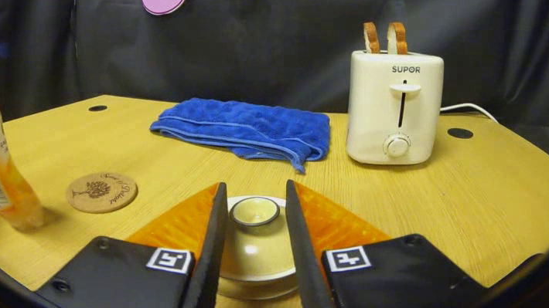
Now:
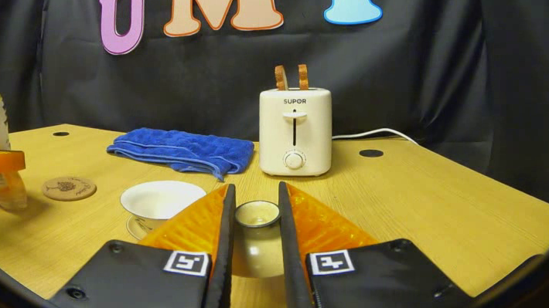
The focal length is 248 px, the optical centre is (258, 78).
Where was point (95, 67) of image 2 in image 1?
[135, 30]
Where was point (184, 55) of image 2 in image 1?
[240, 12]
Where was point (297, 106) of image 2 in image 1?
[408, 76]
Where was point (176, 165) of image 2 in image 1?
[241, 150]
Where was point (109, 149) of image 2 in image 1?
[153, 127]
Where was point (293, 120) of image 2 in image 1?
[402, 94]
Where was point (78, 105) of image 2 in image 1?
[118, 73]
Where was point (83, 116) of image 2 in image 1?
[125, 86]
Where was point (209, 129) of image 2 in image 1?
[272, 97]
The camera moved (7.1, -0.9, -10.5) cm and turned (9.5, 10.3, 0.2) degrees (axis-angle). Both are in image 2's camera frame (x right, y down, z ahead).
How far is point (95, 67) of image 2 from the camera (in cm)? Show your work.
Match in image 1: (135, 30)
Lens distortion: too large to triangulate
Depth: about 79.4 cm
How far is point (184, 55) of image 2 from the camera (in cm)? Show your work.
Match in image 1: (240, 12)
Lens distortion: too large to triangulate
Depth: about 74.9 cm
